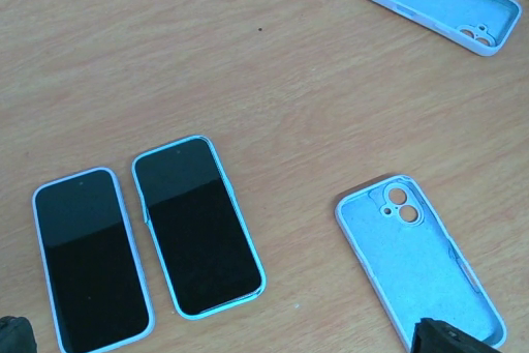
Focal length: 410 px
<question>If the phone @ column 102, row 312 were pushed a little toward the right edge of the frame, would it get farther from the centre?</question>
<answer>no</answer>
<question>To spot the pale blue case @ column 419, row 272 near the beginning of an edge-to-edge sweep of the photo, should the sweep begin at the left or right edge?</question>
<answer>right</answer>
